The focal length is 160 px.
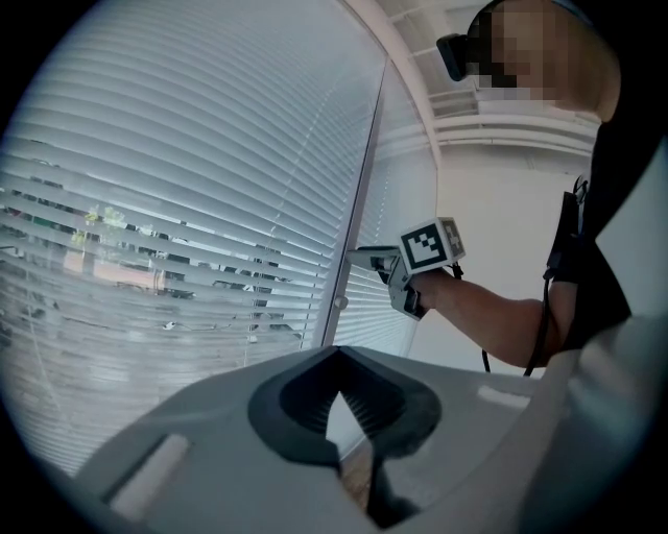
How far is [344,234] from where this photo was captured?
37.8 centimetres

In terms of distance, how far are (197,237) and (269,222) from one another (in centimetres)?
11.0

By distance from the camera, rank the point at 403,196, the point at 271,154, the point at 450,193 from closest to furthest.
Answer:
the point at 271,154 → the point at 403,196 → the point at 450,193

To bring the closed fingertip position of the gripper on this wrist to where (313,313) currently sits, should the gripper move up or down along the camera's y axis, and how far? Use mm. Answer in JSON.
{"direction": "down", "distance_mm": 50}

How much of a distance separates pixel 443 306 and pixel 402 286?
7.4 centimetres

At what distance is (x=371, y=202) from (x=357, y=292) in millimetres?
274

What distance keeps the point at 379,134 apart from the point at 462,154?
1562 mm

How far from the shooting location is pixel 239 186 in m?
0.195

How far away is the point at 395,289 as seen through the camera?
0.260 metres

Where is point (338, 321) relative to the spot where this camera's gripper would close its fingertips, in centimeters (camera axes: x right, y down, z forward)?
(0.1, 9.4, 29.4)

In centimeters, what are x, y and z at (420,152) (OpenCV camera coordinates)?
(53.3, -71.7, 79.4)

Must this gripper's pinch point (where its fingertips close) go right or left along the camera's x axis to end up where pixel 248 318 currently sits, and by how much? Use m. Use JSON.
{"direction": "left", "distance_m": 0.148}

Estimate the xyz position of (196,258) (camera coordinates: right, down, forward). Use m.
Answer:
(-0.181, -0.011, 0.167)

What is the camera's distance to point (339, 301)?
371 millimetres

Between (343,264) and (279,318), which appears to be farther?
(343,264)

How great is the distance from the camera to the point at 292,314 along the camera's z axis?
29.5 cm

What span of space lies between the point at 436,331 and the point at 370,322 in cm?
89.8

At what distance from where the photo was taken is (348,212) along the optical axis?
1.239 ft

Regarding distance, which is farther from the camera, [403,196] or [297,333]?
[403,196]

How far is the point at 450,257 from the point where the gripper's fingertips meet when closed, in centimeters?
15.9

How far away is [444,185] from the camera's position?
1260 mm

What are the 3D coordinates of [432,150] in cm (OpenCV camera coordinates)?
(84.4, -100.7, 105.6)

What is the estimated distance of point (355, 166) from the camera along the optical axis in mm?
381

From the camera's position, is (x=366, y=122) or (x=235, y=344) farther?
(x=366, y=122)

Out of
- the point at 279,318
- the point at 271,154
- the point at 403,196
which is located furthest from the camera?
the point at 403,196

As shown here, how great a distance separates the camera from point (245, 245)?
21.7 cm

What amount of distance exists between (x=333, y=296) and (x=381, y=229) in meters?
0.292
